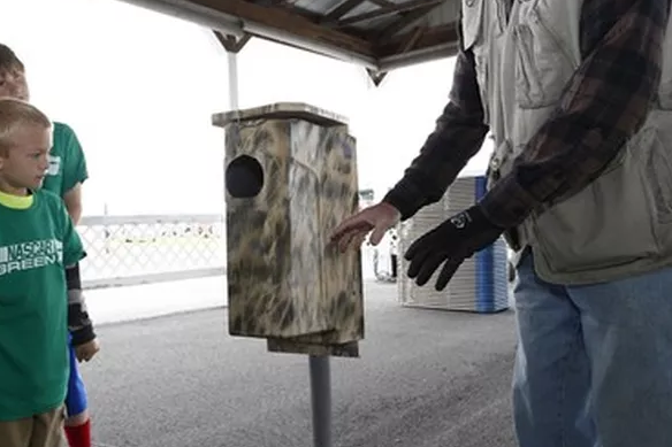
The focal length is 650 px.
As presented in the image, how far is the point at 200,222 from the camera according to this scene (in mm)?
8113

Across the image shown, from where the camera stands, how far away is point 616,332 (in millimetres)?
945

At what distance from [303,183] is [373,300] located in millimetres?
4875

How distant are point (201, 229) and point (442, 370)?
205 inches

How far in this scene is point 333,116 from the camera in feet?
5.15

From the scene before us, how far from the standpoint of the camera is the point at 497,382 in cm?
328

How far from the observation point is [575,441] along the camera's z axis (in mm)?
1142

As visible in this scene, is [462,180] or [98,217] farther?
[98,217]

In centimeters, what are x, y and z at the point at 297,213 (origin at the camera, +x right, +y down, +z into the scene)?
(-9, -2, 146)

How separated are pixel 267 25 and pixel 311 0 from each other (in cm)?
102

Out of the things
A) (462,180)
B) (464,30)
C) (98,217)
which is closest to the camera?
(464,30)

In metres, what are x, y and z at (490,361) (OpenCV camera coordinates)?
(0.83, 0.75, 3.71)

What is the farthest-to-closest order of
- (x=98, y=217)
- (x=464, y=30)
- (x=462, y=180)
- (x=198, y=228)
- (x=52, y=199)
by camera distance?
(x=198, y=228)
(x=98, y=217)
(x=462, y=180)
(x=52, y=199)
(x=464, y=30)

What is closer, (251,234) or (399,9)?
(251,234)

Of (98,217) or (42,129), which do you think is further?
(98,217)

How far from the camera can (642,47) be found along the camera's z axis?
0.82 metres

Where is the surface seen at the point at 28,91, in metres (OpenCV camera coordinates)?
(-0.87, -0.37, 1.75)

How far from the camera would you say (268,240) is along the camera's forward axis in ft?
4.77

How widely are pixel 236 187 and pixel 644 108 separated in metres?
0.95

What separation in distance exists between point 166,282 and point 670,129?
7454mm

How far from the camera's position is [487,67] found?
1.12 metres

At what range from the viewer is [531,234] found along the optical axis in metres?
1.05

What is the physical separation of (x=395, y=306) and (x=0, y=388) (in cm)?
479
